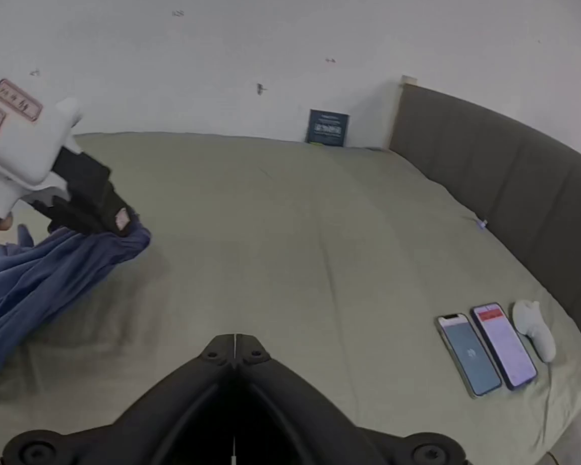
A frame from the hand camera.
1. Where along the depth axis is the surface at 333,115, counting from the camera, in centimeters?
114.4 centimeters.
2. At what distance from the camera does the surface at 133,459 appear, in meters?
0.041 meters.
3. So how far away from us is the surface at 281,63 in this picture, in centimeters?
98.4 centimeters.
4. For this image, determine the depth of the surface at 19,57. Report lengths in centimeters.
66.3 centimeters.
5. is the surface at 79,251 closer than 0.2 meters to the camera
No.
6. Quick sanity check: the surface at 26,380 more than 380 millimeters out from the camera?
No.
